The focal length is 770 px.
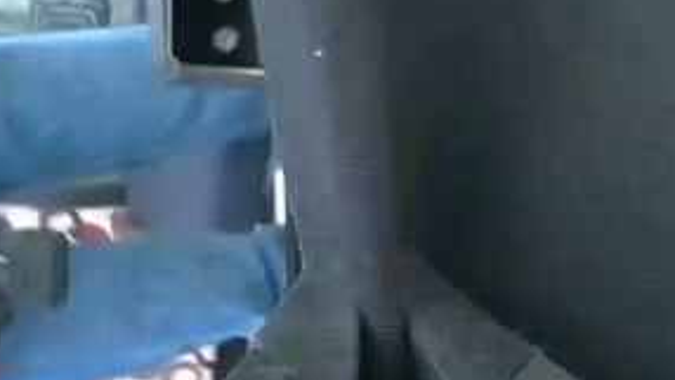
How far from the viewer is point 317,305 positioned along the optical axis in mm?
85

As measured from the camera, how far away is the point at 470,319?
0.272 ft

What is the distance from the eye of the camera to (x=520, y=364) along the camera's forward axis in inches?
2.86

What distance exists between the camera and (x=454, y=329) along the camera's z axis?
80 millimetres
